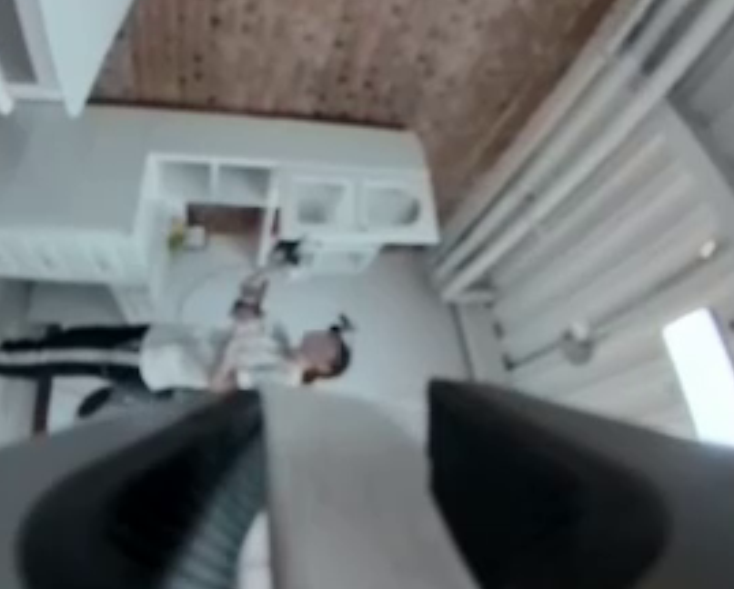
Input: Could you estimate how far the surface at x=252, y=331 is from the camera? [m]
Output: 1.6 metres.
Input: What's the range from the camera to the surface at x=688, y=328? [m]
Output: 1.2 metres.
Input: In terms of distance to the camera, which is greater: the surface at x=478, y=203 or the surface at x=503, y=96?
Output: The surface at x=478, y=203.
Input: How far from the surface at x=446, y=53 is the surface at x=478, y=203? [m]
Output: 1.1 metres.
